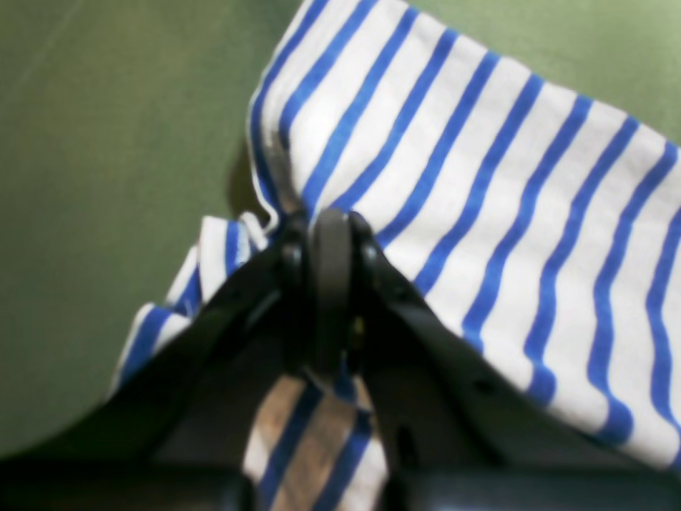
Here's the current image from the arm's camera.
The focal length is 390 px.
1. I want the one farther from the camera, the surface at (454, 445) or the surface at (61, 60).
surface at (61, 60)
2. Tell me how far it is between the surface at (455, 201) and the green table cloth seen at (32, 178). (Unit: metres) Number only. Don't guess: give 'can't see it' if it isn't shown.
0.156
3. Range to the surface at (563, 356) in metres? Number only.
0.128
